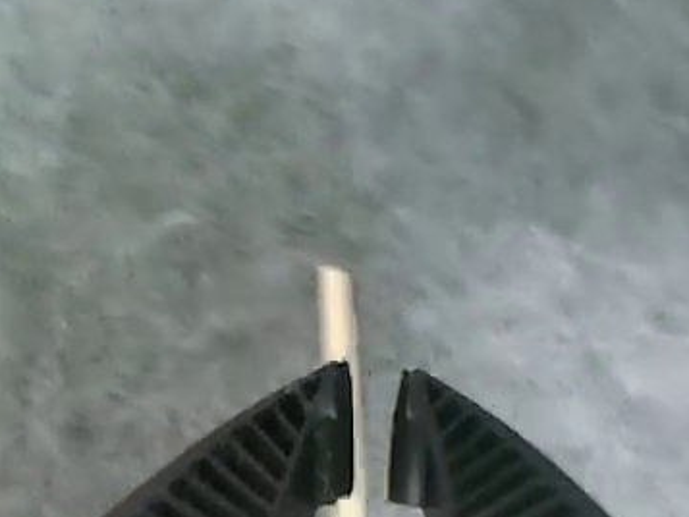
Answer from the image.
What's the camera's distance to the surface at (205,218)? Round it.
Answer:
Roughly 18 cm from the viewpoint.
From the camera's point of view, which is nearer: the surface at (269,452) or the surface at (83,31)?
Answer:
The surface at (269,452), I think.
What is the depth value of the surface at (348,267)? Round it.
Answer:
Close to 17 cm.
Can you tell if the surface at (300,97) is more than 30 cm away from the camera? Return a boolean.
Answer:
false
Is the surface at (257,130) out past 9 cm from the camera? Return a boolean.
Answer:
true
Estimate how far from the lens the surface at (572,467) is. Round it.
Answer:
Around 16 cm.
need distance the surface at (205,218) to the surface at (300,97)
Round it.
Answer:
Roughly 3 cm in a straight line.
